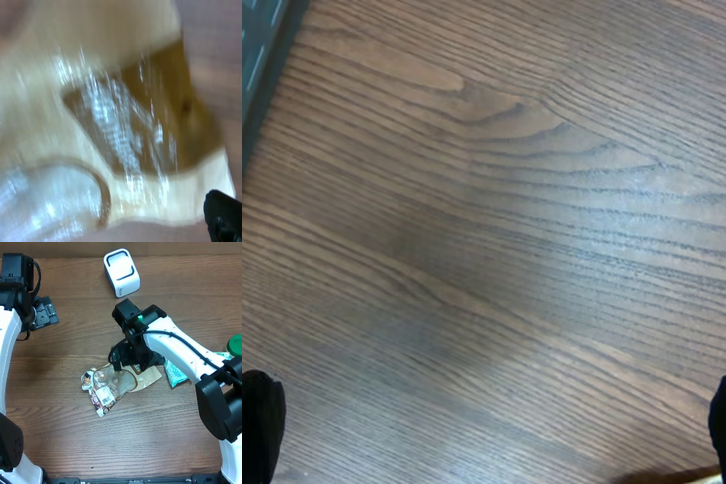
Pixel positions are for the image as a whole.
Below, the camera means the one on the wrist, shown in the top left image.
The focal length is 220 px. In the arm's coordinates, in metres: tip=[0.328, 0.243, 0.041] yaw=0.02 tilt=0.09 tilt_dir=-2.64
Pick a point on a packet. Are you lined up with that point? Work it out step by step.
Packet: at (109, 127)
Where the gripper would land: (106, 143)
Offset right in the image ≈ 0.001 m
Offset up in the image ≈ 0.011 m
Image right, in the arm's axes = (cos(yaw), sin(yaw)) = (cos(0.02), sin(0.02)) = (1.000, 0.020)
Image up, in the arm's axes = (-sin(yaw), cos(yaw)) = (-0.020, 1.000)
Move = offset right × image right + offset up × image up = 0.001 × (1.000, 0.020) + 0.011 × (-0.020, 1.000) = (0.001, 0.011) m
New position = tip + move = (0.328, 0.243) + (0.001, 0.011) = (0.329, 0.254) m
Distance to move = √(0.001² + 0.011²) = 0.011 m
Lined up (within 0.02 m)? 0.011 < 0.02, so yes
